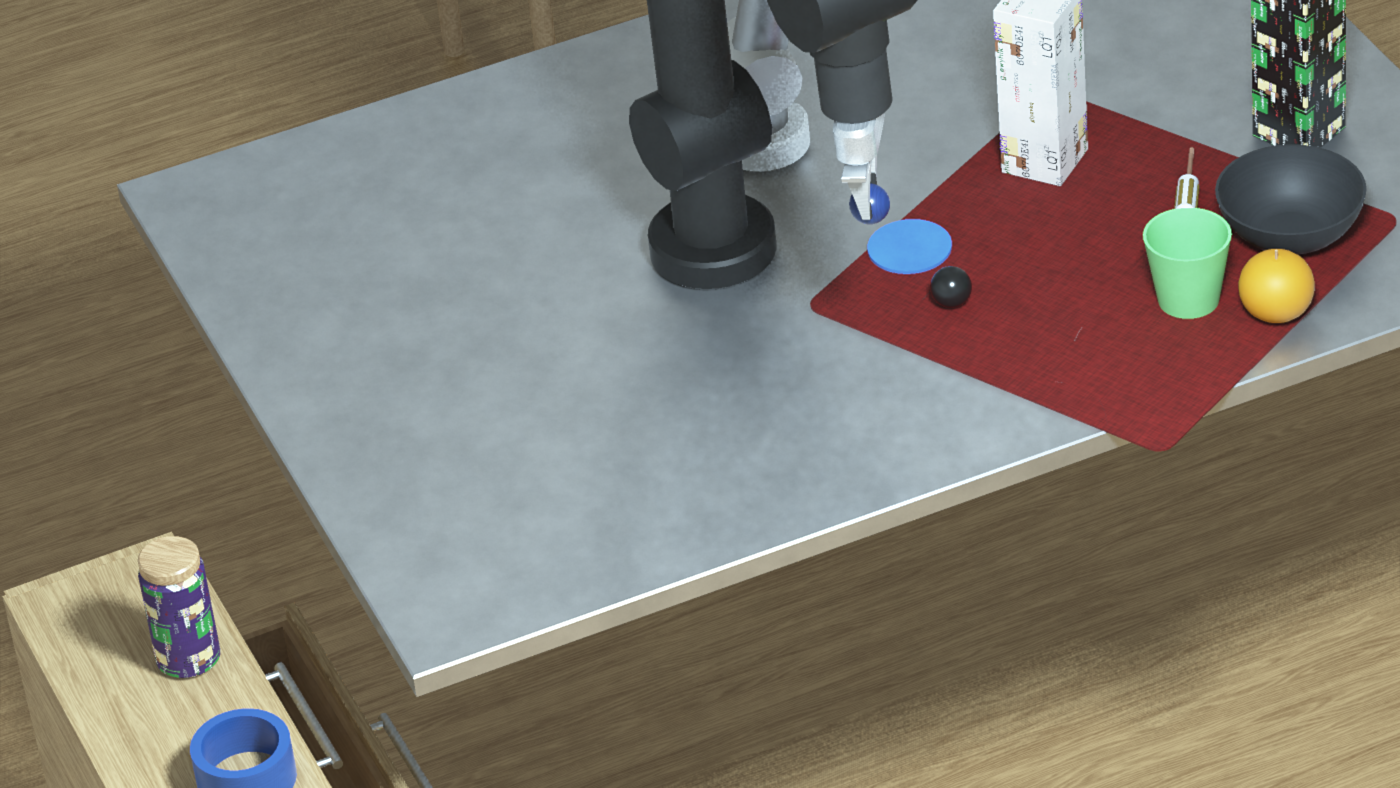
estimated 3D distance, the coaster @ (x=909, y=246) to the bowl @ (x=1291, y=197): 0.40 m
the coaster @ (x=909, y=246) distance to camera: 5.01 m
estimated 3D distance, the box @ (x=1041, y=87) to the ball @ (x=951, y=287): 0.25 m
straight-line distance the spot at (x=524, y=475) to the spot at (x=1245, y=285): 0.75 m
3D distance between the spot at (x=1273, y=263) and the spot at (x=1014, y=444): 0.33 m
